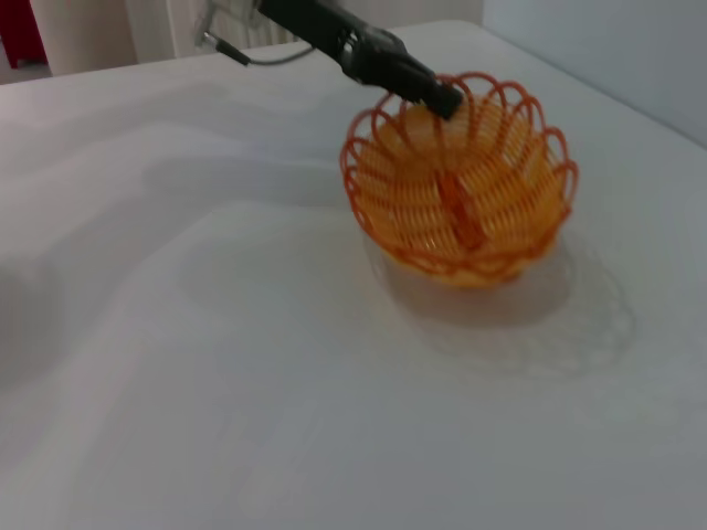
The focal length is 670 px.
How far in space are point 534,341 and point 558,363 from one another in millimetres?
19

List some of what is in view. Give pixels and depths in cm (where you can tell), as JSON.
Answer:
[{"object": "table", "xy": [222, 366], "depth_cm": 34.4}, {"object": "basket", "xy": [464, 188]}]

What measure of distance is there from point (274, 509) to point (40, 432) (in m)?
0.12

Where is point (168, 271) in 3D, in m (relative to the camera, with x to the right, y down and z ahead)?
(-0.119, 0.003, 0.415)

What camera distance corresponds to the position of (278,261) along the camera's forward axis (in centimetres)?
42.1

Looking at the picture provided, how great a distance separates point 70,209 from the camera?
1.579ft

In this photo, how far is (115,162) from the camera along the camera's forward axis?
540mm

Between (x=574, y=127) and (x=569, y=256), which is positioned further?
(x=574, y=127)

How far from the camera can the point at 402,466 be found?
0.952 feet

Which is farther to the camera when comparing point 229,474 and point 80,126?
point 80,126

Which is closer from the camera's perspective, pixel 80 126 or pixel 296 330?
pixel 296 330

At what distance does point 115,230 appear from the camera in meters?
0.46

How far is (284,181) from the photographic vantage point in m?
0.51

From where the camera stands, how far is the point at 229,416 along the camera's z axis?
0.32m

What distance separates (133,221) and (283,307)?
151 mm

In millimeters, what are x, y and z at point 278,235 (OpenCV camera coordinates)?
(-54, -21, 445)

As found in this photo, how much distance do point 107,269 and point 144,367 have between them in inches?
3.90

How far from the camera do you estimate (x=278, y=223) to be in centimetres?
45.7
